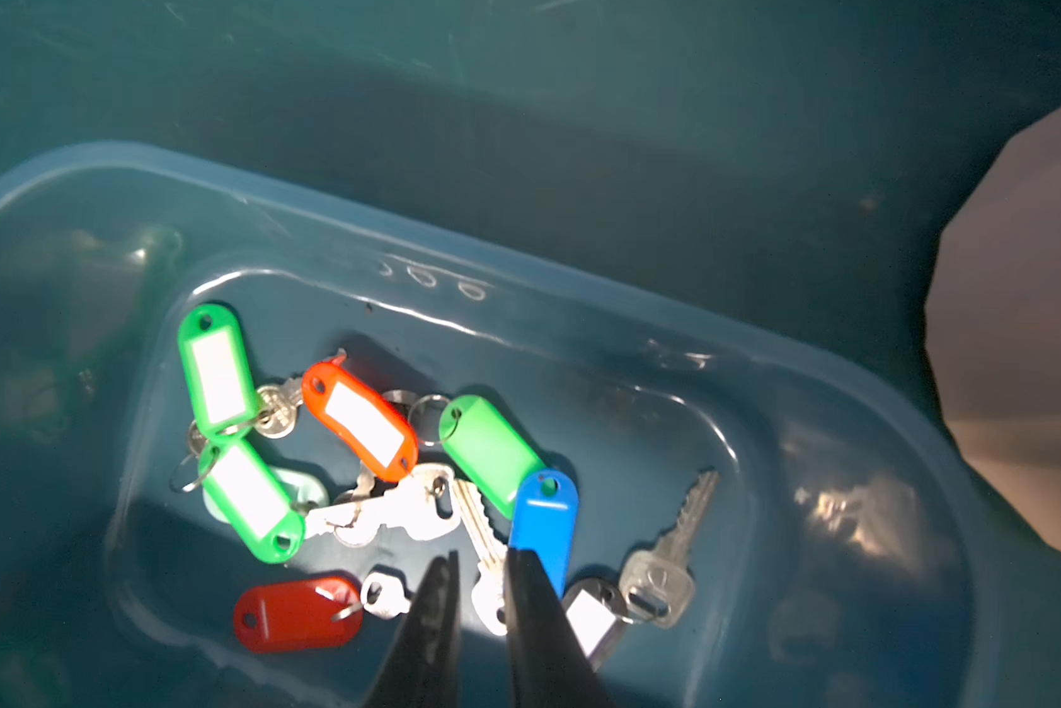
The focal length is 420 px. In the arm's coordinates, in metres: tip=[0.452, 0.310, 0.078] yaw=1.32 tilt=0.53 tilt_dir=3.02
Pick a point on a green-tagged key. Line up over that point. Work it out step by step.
Green-tagged key: at (485, 447)
Going straight down, the gripper lands at: (498, 517)
Error right in the image ~ -0.004 m
Error up in the image ~ 0.024 m
Image right, in the arm's axes = (cos(yaw), sin(yaw)) = (cos(1.32), sin(1.32)) = (0.248, 0.969)
Image up, in the arm's axes = (-sin(yaw), cos(yaw)) = (-0.969, 0.248)
Move = error right * image right + error up * image up = -0.004 * (0.248, 0.969) + 0.024 * (-0.969, 0.248) = (-0.024, 0.002) m
Target = tip + move = (0.452, 0.310) + (-0.024, 0.002) = (0.428, 0.312) m
Length of the move = sqrt((-0.024)**2 + 0.002**2) = 0.024 m
Lined up before the move (within 0.02 m)? 0.024 >= 0.02, so no
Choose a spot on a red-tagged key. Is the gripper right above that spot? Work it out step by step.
Red-tagged key: at (300, 615)
Going straight down, the gripper lands at: (498, 517)
Error right in the image ~ -0.071 m
Error up in the image ~ -0.034 m
Image right, in the arm's axes = (cos(yaw), sin(yaw)) = (cos(1.32), sin(1.32)) = (0.248, 0.969)
Image up, in the arm's axes = (-sin(yaw), cos(yaw)) = (-0.969, 0.248)
Move = error right * image right + error up * image up = -0.071 * (0.248, 0.969) + (-0.034) * (-0.969, 0.248) = (0.015, -0.077) m
Target = tip + move = (0.452, 0.310) + (0.015, -0.077) = (0.467, 0.233) m
Length of the move = sqrt(0.015**2 + (-0.077)**2) = 0.078 m
Lined up (within 0.02 m)? 0.078 >= 0.02, so no
